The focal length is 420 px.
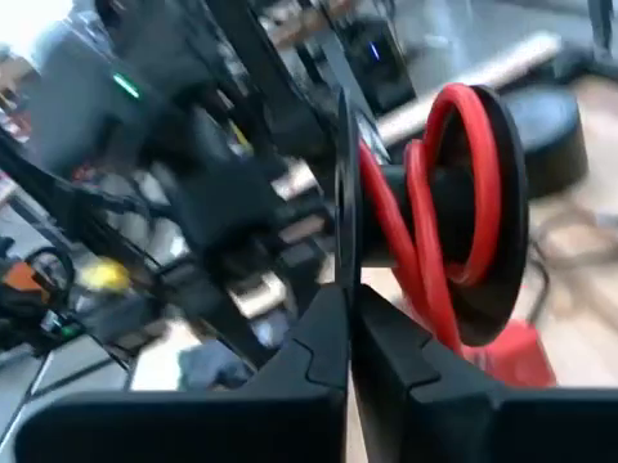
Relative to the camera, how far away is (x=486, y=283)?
100 mm

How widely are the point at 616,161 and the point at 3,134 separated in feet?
2.402

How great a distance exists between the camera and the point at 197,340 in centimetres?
56.5

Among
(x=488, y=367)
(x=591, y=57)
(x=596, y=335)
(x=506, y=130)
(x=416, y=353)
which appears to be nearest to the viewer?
(x=416, y=353)

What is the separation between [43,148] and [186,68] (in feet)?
0.329

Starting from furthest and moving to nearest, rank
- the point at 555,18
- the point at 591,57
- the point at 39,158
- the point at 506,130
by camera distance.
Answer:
the point at 555,18
the point at 591,57
the point at 39,158
the point at 506,130

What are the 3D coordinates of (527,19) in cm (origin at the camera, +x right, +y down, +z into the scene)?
(138.2, -134.1, 260.1)

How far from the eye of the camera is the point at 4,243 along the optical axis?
341.0 cm

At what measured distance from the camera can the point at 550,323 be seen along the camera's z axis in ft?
1.108

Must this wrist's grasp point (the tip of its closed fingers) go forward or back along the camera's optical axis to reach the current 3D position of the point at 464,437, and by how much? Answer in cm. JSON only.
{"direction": "back", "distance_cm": 6.4}

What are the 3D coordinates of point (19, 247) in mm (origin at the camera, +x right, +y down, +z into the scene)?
(-2430, 135, 3458)

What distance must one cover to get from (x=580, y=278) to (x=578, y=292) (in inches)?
0.62

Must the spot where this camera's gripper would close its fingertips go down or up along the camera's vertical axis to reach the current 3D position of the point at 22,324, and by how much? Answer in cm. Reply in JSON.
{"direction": "down", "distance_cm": 14.6}

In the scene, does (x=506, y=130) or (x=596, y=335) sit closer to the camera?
(x=506, y=130)

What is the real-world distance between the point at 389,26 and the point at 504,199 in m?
2.629

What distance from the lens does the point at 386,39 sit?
2.445 metres

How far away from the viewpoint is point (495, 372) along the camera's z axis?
0.939 feet

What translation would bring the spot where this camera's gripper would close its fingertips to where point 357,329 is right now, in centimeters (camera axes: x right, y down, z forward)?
(0.0, 0.3, -2.3)

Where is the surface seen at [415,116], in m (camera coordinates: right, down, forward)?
(0.178, -0.193, 0.694)

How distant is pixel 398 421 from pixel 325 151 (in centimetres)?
53.3

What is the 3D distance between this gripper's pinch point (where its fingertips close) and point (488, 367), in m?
0.223

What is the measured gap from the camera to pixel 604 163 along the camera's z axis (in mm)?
430

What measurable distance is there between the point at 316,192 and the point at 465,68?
229.9 cm

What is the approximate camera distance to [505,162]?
0.093 meters

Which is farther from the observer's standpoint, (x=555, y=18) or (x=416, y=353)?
(x=555, y=18)

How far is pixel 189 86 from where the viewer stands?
0.867ft
